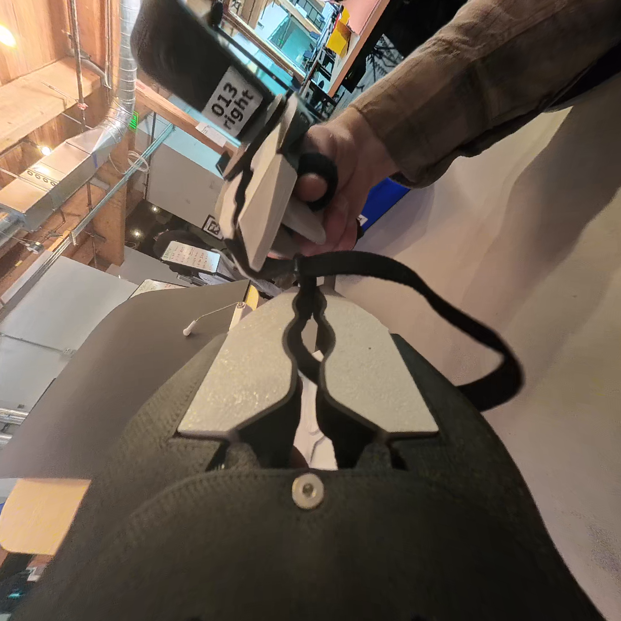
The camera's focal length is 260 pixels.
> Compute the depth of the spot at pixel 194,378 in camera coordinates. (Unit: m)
The distance from the camera to the spot at pixel 194,378 is 0.076 m.
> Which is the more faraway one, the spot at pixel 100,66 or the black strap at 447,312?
Between the spot at pixel 100,66 and the black strap at 447,312, the greater distance from the camera belongs to the spot at pixel 100,66.
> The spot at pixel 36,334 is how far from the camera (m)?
The camera sees the spot at pixel 36,334 at a depth of 3.465 m.
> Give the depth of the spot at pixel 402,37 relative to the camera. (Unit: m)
In camera coordinates, the spot at pixel 402,37 has a depth of 1.339 m.
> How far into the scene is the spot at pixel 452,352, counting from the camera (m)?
The spot at pixel 452,352 is at a depth of 0.262 m.
